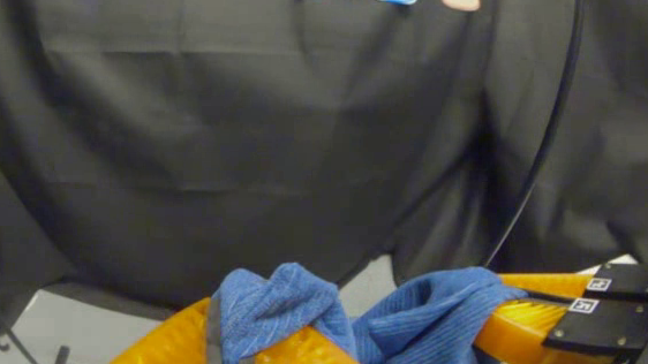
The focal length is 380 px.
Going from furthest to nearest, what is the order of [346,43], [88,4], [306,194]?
[306,194] → [346,43] → [88,4]

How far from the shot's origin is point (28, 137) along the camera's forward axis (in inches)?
26.89

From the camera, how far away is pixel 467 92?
1.105 meters

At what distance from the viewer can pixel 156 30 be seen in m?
0.700

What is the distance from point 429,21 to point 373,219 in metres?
0.694

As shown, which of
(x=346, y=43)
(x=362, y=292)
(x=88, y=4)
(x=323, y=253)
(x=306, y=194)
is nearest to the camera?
(x=88, y=4)

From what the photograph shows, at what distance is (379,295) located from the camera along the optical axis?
4.248 feet

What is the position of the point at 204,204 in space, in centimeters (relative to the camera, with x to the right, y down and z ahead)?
(-29.6, 7.0, 89.7)

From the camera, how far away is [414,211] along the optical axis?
52.51 inches

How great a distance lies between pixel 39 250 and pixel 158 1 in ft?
2.843

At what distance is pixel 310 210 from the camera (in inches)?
40.01

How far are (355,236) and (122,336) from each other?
784 millimetres

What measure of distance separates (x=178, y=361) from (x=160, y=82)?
800mm

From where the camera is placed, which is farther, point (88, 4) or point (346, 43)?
point (346, 43)

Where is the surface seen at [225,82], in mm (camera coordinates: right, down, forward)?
(-223, -259, 792)

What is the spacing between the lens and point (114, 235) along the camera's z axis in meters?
0.863

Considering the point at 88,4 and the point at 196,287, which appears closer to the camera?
the point at 88,4

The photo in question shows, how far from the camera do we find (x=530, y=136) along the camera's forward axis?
0.941 m

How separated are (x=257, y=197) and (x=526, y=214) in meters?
0.794

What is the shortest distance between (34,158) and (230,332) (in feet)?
2.983

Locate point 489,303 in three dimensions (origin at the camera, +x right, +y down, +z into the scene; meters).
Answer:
(0.093, 0.077, 0.176)

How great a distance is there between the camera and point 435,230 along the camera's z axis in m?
1.325

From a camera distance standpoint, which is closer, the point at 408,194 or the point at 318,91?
the point at 318,91
